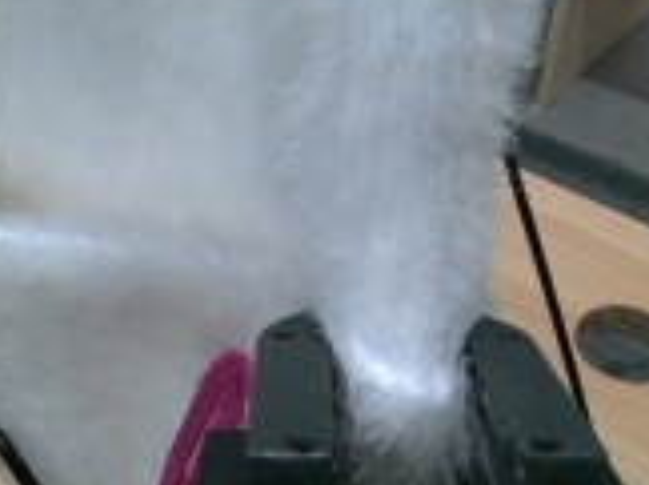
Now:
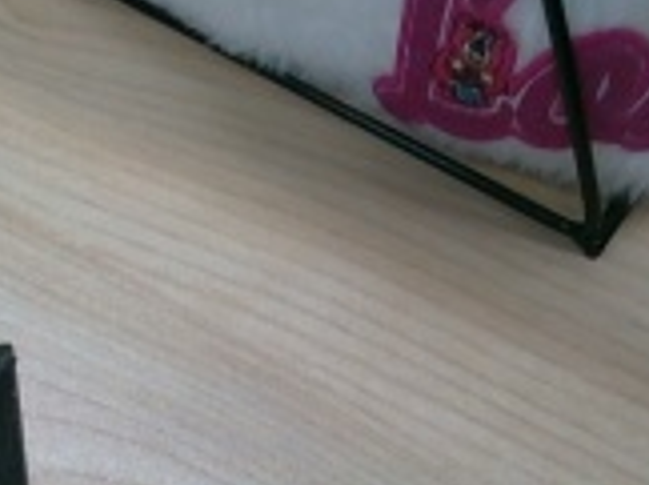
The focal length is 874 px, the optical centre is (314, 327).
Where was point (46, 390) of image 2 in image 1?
out of view
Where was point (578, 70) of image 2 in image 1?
out of view
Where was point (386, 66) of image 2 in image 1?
out of view
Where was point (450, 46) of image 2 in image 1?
out of view
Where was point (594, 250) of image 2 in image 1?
out of view
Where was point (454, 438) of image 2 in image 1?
out of view
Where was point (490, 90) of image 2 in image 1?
out of view
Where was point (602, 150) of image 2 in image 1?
out of view
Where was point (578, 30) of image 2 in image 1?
out of view
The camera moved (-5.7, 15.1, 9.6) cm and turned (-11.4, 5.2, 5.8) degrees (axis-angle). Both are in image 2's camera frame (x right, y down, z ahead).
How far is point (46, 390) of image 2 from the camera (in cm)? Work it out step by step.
Same point in image 1: out of view, so can't triangulate
Estimated depth ≈ 16.6 cm
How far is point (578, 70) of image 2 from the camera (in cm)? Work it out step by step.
Same point in image 1: out of view, so can't triangulate
Estimated depth ≈ 15.7 cm
